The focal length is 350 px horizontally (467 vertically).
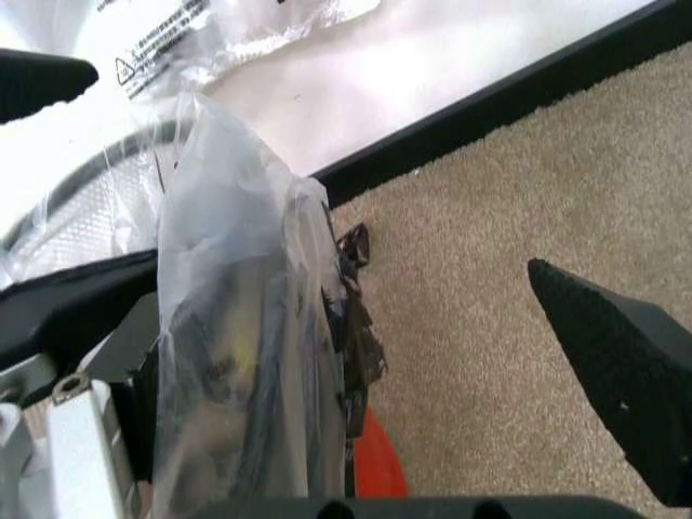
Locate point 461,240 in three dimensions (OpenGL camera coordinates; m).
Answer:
(0.134, 0.019, -0.397)

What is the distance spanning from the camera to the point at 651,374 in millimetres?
74

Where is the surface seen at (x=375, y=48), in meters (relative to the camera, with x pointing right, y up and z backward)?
(0.035, 0.169, -0.367)

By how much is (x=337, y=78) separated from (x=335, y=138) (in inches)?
2.44

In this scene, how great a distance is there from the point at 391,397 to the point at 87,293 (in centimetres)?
30.5

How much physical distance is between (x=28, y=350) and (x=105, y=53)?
12.37 inches

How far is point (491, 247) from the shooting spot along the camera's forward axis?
1.245ft

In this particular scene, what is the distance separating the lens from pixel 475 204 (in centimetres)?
40.7

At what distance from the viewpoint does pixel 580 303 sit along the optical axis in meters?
0.093

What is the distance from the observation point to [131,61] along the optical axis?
32.2 centimetres

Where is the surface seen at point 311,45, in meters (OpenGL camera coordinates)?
(-0.032, 0.168, -0.362)

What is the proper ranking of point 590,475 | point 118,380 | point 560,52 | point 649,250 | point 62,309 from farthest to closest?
point 560,52 > point 649,250 > point 590,475 > point 62,309 > point 118,380

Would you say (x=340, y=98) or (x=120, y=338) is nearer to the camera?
(x=120, y=338)

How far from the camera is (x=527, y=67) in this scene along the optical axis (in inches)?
15.32

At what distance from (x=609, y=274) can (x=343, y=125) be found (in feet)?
0.975

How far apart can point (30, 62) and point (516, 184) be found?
1.348ft

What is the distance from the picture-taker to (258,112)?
407 millimetres

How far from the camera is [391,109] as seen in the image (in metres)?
0.413

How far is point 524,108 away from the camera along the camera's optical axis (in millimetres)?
413

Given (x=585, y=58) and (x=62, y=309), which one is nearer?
(x=62, y=309)

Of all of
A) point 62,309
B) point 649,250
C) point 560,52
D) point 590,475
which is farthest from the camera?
point 560,52

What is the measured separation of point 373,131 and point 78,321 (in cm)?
37.7
